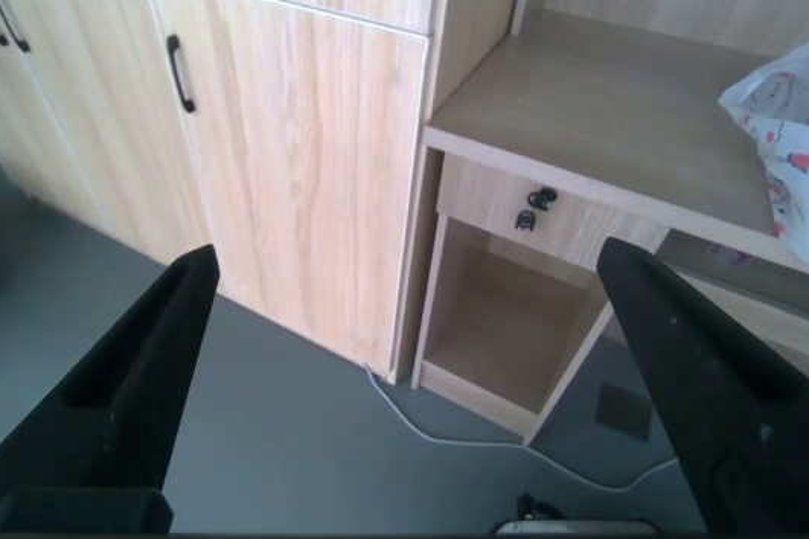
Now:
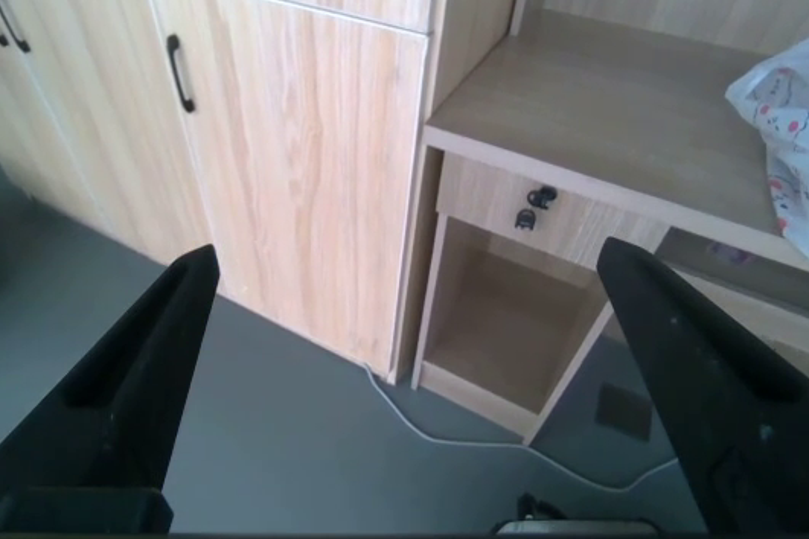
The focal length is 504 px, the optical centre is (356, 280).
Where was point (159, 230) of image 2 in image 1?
[159, 230]
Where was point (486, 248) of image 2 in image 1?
[487, 249]
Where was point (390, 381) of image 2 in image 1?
[390, 381]
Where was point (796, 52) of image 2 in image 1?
[795, 57]
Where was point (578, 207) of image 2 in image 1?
[578, 209]
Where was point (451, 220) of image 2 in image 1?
[452, 220]
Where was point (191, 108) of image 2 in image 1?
[191, 109]
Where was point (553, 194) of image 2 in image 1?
[554, 195]
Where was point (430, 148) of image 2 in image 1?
[430, 149]
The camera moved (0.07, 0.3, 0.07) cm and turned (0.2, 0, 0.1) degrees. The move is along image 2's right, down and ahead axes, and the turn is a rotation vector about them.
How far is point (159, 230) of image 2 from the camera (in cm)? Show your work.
Match in image 1: (159, 230)
Lens distortion: small
Corrected for the turn = (159, 230) rotated by (-0.2, 0, -0.1) degrees = (159, 232)
Shift in y = 232 - 230 = 2 px, too small to triangulate
Depth by eye ~ 105.8 cm
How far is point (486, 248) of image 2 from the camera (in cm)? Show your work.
Match in image 1: (487, 249)
Lens distortion: small
Corrected for the turn = (487, 249) rotated by (-0.2, 0, -0.1) degrees = (487, 251)
Shift in y = 251 - 248 = 3 px, too small to triangulate
Depth by eye ~ 110.5 cm
